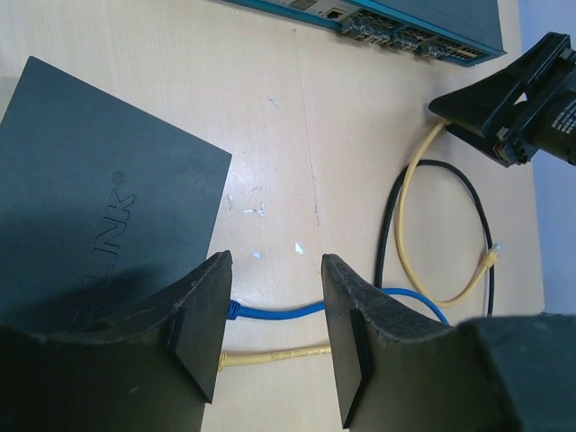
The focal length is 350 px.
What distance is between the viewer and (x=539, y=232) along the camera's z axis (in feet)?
2.265

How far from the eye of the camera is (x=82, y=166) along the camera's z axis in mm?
150

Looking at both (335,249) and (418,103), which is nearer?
(335,249)

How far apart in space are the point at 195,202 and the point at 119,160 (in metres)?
0.042

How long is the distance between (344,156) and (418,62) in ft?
0.593

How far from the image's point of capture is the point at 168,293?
0.320 ft

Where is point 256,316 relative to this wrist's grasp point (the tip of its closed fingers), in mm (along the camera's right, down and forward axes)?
(-16, 45, 78)

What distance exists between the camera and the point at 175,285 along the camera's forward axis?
0.105 m

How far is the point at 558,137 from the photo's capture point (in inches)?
12.15

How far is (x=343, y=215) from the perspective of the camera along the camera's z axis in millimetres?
298

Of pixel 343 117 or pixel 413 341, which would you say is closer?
pixel 413 341

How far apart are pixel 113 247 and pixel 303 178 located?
150mm

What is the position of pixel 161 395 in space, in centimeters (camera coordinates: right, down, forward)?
(-2.7, 3.6, 7.2)

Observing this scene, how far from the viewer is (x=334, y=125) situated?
11.60 inches

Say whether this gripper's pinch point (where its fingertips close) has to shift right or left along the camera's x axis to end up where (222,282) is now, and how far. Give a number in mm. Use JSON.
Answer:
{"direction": "left", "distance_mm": 20}

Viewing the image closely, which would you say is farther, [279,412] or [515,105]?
[515,105]

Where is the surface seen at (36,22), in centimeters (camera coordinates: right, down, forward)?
(-11.7, -9.2, 16.1)

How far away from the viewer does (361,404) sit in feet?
0.256

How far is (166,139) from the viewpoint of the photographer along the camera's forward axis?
6.89 inches

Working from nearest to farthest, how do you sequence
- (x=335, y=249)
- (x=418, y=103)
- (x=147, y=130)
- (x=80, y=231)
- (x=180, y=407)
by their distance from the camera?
(x=180, y=407) < (x=80, y=231) < (x=147, y=130) < (x=335, y=249) < (x=418, y=103)

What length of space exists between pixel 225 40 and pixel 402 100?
0.698 ft

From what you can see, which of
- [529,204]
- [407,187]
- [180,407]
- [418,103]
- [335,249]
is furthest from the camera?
[529,204]

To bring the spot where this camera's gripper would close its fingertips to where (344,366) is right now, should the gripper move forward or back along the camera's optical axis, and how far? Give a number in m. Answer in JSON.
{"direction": "back", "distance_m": 0.053}

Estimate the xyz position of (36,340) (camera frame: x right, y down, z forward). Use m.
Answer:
(-0.030, 0.014, 0.041)

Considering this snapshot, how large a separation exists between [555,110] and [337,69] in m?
0.198

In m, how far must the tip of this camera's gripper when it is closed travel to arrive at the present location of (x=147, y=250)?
0.064

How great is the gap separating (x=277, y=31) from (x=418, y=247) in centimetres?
25.2
